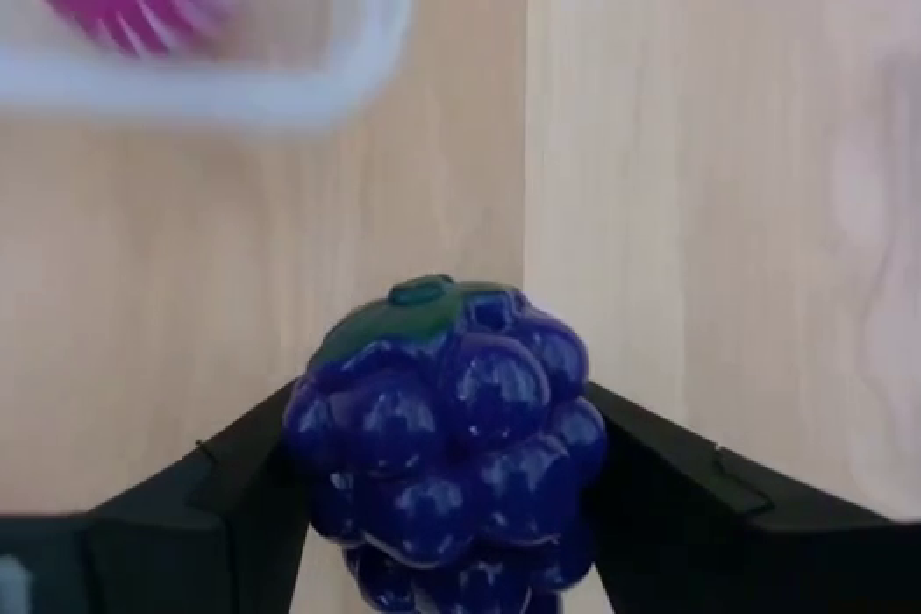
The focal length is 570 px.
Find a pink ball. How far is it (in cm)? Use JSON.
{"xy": [146, 18], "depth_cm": 14.0}
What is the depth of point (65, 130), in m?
0.16
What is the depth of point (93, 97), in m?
0.17
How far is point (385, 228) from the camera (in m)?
0.16
